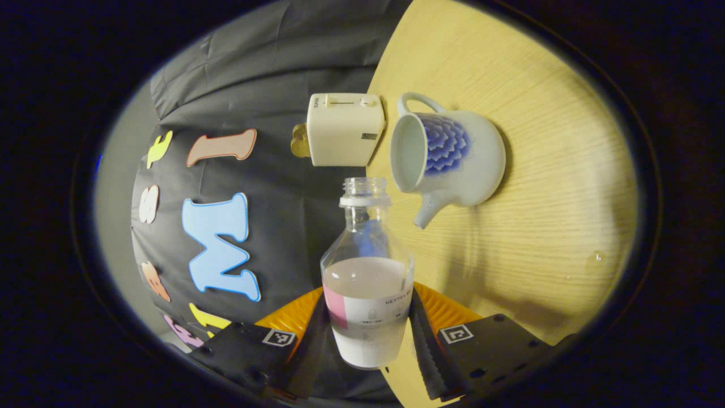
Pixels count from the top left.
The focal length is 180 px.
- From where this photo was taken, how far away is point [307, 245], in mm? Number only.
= 496
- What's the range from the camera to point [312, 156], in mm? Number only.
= 426
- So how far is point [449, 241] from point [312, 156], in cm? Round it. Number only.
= 38
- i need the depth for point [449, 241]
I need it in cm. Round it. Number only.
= 19
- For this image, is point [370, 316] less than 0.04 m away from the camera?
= No
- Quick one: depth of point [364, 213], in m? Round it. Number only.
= 0.10
